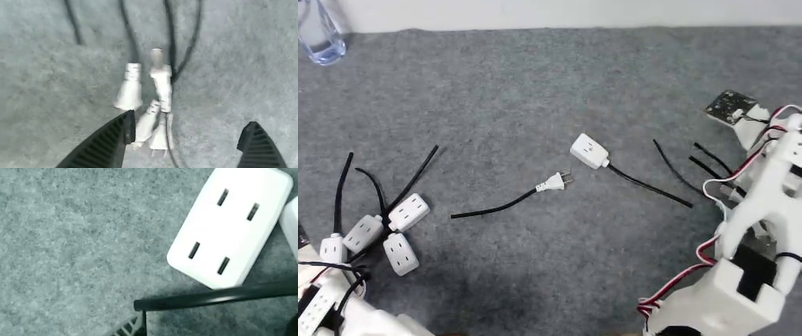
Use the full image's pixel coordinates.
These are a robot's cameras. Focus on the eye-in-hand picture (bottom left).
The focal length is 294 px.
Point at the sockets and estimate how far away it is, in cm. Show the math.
Pixel: (229, 220)
Edge pixels: (198, 195), (269, 235)
Size in the image = sqrt((269 - 198)**2 + (235 - 195)**2) = 81 px
True size ~ 3.0 cm
Depth = focal length * true size / size in the image = 294 * 3.0 / 81 = 10.9 cm
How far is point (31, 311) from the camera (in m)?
0.142
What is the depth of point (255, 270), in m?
0.124
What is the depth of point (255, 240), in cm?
10.5
